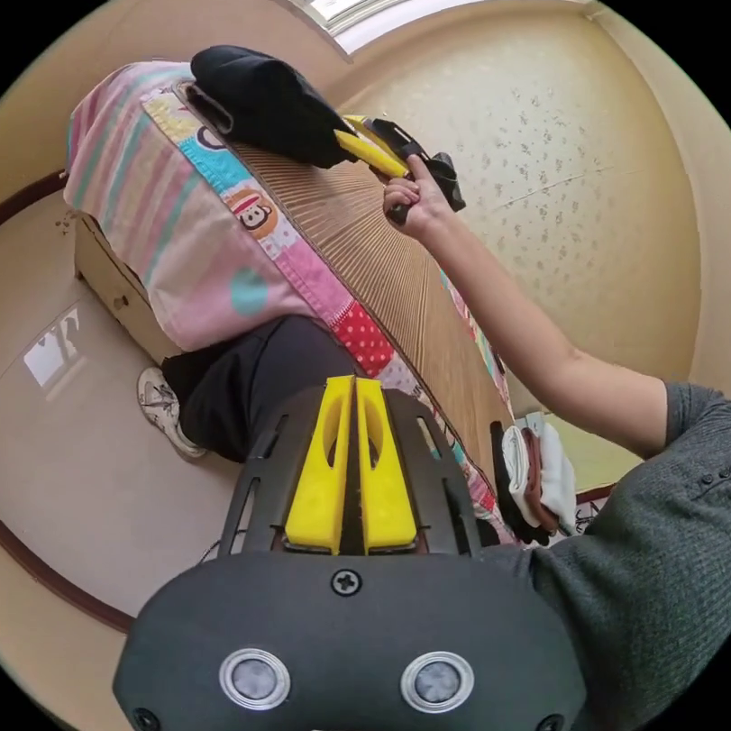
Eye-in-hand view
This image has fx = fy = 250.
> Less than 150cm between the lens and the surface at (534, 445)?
Yes
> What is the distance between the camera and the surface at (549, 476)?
78.9cm
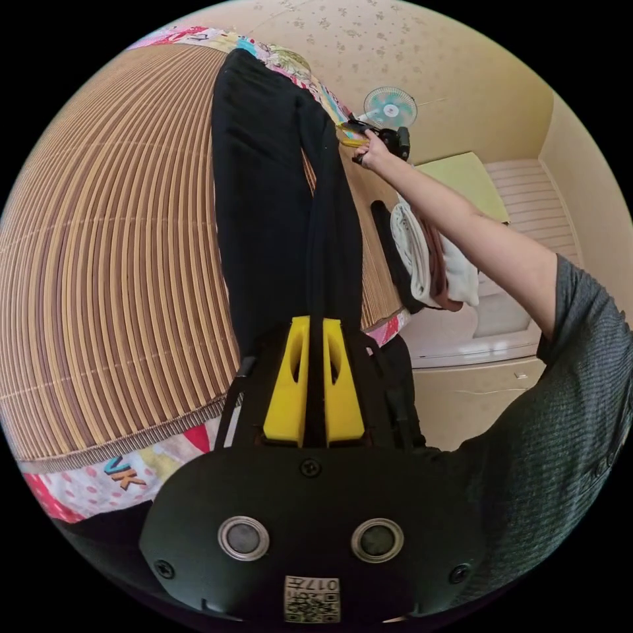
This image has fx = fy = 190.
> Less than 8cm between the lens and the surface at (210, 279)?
No
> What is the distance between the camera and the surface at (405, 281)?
55.4cm
